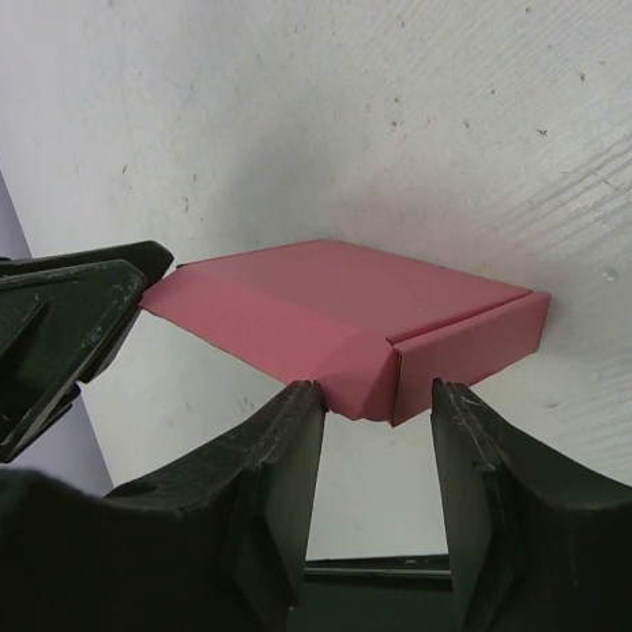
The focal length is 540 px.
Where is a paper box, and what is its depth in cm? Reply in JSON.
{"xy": [367, 322], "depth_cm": 15.5}
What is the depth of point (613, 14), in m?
0.160
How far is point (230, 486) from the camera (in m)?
0.071
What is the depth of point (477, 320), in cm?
16.4
